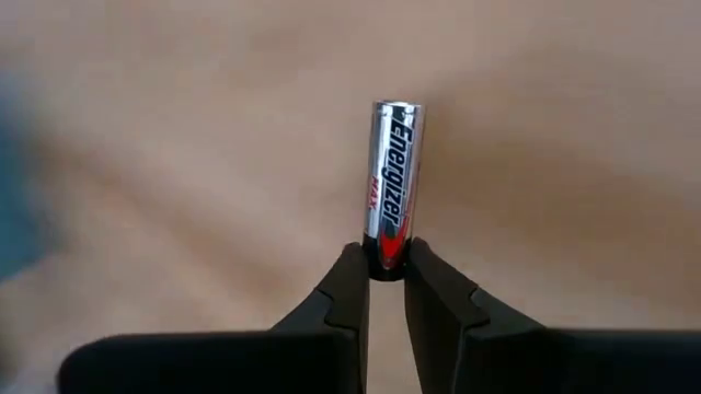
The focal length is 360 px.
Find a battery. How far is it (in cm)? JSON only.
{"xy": [398, 115], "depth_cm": 8.4}
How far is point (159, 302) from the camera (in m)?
0.214
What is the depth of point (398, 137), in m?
0.085
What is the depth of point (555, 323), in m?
0.107
